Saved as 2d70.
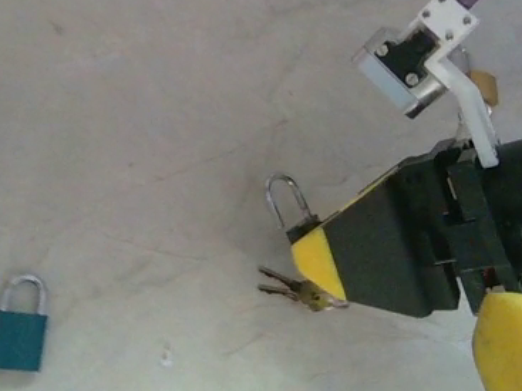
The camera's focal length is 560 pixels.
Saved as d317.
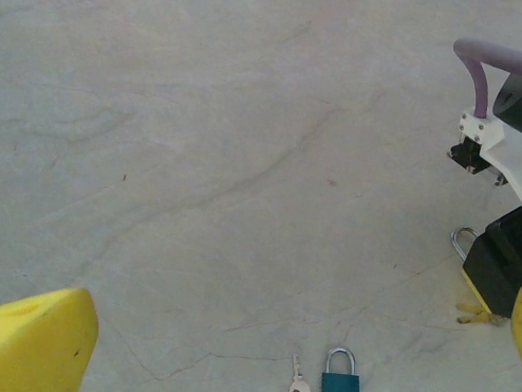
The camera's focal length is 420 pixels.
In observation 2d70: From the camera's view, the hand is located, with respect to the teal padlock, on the right.
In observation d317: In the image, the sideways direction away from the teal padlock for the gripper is left.
